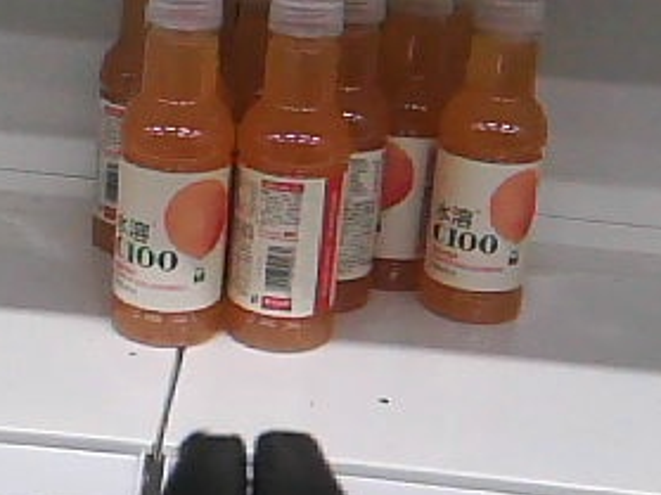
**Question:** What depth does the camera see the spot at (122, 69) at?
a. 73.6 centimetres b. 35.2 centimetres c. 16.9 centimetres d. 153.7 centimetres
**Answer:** a.

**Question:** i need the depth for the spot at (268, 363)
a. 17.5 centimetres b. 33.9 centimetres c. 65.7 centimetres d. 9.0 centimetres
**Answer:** c.

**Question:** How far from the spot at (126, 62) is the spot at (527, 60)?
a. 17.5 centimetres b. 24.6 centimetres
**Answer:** b.

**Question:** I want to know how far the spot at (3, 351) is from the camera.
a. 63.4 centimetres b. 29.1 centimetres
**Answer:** a.

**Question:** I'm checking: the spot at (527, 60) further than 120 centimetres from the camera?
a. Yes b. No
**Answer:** b.

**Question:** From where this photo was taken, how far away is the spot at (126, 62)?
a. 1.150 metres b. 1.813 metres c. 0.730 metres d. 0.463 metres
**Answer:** c.

